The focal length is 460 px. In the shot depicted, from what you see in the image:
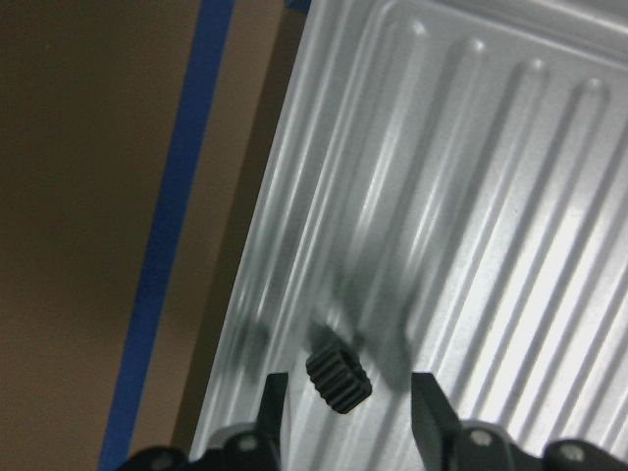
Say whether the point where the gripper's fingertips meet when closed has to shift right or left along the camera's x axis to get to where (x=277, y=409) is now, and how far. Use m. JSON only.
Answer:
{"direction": "left", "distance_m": 0.023}

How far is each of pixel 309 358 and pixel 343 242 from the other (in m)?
0.040

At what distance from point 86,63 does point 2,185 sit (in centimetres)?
5.0

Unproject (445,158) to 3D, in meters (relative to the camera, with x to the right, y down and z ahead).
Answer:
(0.042, -0.025, 0.147)

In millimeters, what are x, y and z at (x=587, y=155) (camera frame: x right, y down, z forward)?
(87, -26, 146)

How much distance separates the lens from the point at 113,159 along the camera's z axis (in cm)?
14.9

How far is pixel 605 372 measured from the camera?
0.161 metres

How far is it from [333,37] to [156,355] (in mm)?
122

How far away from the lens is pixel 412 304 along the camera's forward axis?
0.513 feet

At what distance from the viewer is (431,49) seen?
0.140 m

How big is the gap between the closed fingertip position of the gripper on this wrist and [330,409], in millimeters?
9

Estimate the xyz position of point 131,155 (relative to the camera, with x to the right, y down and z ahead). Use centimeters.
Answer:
(-6.0, -2.6, 14.8)

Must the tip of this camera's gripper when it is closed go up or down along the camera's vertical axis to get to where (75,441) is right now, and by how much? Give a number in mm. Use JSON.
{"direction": "down", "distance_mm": 19}

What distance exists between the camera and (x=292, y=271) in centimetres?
15.4

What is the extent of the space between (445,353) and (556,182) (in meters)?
0.068

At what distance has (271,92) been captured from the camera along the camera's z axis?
0.472 feet

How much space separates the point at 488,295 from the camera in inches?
6.13

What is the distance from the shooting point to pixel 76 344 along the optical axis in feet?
0.530

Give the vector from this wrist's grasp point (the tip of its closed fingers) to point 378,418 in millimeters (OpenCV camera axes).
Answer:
(11, 9, 5)

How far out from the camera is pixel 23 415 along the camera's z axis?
168mm

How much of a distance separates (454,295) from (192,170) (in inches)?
3.83

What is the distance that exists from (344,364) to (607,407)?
3.95 inches

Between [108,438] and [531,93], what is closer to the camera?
[531,93]

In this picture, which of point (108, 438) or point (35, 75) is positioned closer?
point (35, 75)
